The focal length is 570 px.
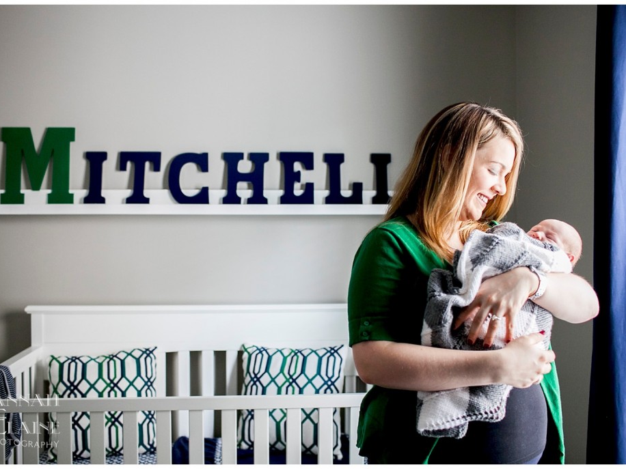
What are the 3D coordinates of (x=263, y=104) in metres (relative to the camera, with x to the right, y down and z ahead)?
(-0.19, -0.51, 2.23)

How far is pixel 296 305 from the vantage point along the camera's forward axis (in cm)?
221

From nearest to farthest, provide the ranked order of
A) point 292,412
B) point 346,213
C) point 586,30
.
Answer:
point 292,412 < point 586,30 < point 346,213

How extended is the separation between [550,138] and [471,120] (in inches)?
48.4

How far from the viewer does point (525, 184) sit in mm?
2222

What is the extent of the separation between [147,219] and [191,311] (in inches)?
15.9

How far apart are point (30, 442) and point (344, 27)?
1787 mm

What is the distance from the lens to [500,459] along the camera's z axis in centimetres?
93

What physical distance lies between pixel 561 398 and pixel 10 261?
2084mm

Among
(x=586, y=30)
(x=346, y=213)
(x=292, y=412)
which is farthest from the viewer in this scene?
(x=346, y=213)

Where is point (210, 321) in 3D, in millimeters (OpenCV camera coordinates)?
(-390, 331, 2171)

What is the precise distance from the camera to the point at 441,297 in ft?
2.80

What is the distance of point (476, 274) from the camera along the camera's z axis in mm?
855

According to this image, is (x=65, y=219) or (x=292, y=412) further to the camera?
(x=65, y=219)

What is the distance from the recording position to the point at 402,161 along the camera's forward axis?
7.49 ft

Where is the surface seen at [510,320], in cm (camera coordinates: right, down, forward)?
(30, 13, 88)

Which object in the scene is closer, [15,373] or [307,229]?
[15,373]

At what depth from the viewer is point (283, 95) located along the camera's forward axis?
224 cm

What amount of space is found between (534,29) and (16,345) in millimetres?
2325

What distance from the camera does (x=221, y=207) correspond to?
7.08ft

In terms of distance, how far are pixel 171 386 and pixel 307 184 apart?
3.10 feet

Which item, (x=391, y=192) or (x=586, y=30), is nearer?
(x=586, y=30)

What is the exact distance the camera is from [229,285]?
2253mm
